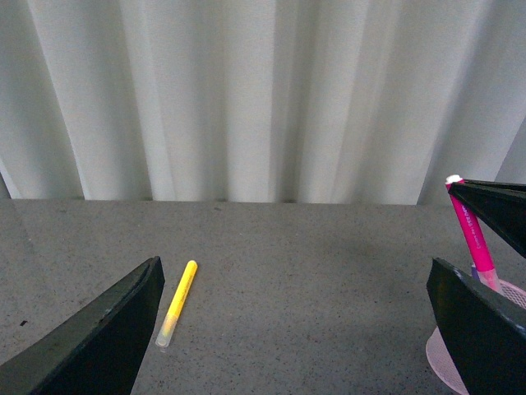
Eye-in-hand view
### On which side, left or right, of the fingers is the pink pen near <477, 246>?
right

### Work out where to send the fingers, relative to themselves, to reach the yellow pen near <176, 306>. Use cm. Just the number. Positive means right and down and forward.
[-12, +25, +21]

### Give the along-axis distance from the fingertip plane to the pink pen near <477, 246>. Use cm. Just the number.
11

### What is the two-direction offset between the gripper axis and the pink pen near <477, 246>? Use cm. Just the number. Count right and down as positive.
[+15, +8]

